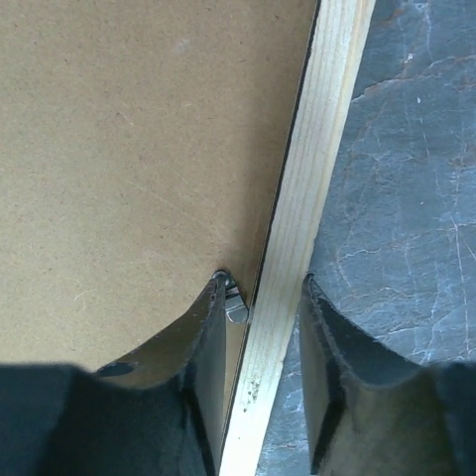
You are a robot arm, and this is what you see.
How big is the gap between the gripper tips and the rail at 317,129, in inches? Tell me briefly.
I'd put it at 2.2 inches.
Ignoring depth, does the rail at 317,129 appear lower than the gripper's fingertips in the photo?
No.
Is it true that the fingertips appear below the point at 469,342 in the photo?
No.
